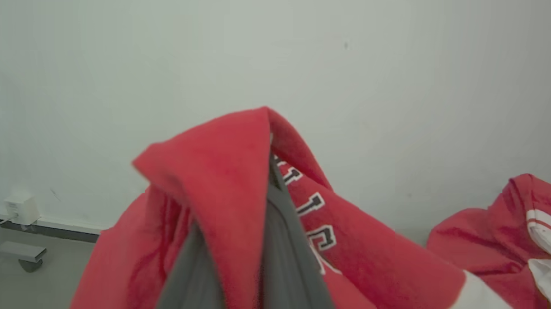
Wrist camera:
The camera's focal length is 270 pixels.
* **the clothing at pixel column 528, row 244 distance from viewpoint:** 25.2 cm
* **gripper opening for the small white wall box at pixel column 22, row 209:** 9.5 cm
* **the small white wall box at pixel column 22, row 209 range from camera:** 86.8 cm
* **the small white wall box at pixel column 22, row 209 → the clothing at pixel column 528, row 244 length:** 119.7 cm
